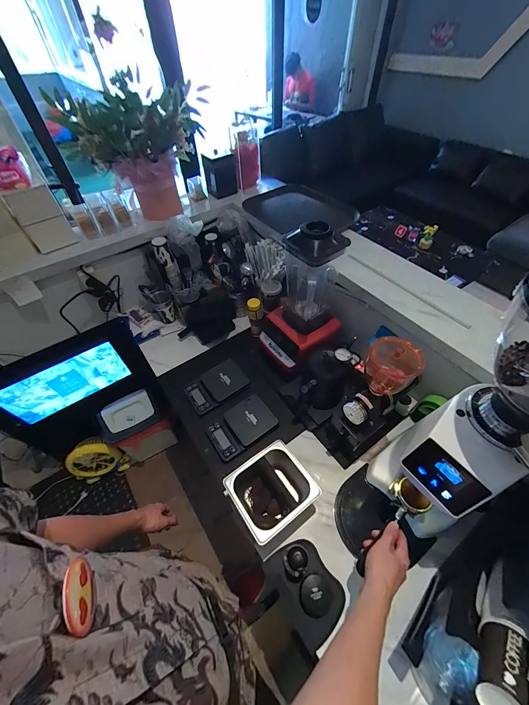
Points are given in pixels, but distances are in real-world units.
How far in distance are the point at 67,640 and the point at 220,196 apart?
1295 mm

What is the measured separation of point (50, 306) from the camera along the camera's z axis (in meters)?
0.94

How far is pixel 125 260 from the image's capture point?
3.267 feet

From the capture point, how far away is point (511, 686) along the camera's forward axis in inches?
13.11

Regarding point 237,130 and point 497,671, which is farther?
point 237,130

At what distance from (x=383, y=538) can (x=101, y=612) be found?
0.47 meters

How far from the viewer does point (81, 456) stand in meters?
1.28

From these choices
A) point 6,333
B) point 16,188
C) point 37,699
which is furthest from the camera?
point 6,333

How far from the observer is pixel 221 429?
81.8 cm

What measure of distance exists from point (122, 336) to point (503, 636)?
1.33 meters

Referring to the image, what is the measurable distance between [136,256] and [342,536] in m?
1.07

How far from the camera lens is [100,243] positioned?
3.136ft

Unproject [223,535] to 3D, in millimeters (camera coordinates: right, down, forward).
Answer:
(-187, 840, 1283)

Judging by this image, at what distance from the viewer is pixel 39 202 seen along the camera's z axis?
0.82 meters

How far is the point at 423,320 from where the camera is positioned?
27.03 inches

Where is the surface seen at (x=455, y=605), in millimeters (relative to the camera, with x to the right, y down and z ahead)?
(326, 431, 475)

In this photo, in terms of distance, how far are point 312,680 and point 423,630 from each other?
0.27 metres

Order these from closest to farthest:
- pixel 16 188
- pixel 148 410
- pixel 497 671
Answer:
1. pixel 497 671
2. pixel 16 188
3. pixel 148 410

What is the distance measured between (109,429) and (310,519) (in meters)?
0.99

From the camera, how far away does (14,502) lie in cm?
34.6

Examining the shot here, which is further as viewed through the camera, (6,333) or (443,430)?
(6,333)

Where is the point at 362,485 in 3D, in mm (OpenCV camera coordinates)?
(254, 345, 724)

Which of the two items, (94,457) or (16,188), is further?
(94,457)
